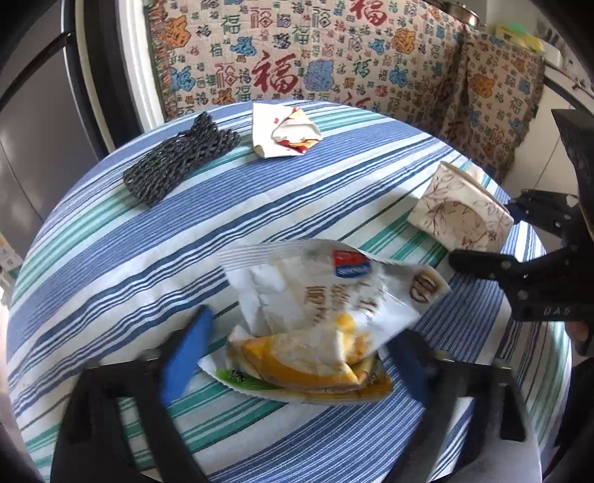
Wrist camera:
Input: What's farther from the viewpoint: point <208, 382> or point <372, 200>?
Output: point <372, 200>
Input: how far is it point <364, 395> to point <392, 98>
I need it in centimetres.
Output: 77.4
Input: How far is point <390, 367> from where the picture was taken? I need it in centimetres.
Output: 10.2
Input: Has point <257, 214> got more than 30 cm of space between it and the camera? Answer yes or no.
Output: No
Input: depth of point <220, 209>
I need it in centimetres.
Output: 17.1
